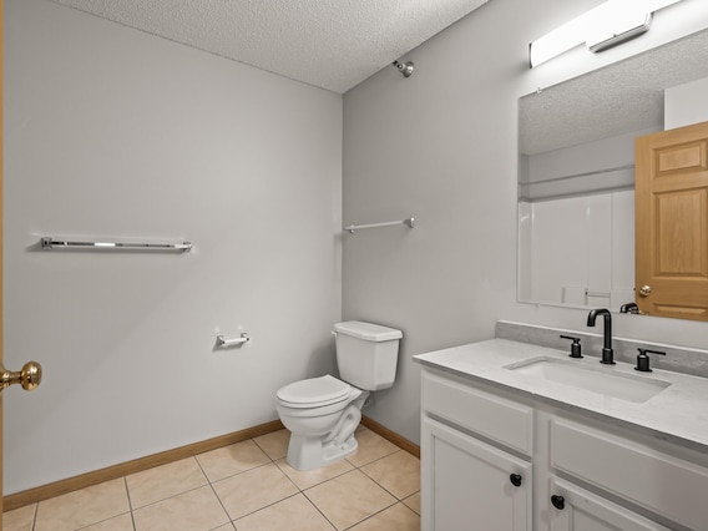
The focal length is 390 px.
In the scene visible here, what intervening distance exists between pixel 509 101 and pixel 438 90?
19.0 inches

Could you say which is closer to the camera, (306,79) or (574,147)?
(574,147)

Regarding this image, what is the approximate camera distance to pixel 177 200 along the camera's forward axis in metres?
2.28

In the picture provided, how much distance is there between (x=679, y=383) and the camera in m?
1.17

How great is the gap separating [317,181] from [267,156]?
0.40 m

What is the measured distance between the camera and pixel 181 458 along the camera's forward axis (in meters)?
2.28

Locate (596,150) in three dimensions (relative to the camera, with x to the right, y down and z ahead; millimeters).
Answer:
(950, -451, 1499)

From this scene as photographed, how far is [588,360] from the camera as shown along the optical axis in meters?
1.43

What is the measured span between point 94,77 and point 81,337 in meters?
1.35

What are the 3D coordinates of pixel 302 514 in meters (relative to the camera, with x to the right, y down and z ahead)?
(-0.24, 1.15, 1.79)

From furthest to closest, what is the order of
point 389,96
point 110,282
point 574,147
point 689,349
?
point 389,96 → point 110,282 → point 574,147 → point 689,349

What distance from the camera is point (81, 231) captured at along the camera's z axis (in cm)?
201

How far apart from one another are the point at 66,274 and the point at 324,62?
6.25 feet

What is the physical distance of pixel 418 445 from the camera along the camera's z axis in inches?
89.3

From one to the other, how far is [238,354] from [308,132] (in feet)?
5.26

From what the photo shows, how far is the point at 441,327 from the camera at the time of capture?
2.12 meters

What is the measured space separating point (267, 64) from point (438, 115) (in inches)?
46.3

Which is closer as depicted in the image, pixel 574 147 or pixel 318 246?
pixel 574 147

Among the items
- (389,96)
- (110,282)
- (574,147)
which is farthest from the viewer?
(389,96)

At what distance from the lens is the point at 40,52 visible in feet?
6.25

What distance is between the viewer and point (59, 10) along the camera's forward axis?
1.94 metres

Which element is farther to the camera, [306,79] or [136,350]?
[306,79]

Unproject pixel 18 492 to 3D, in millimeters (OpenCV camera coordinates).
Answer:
(-1588, 1077, 1857)
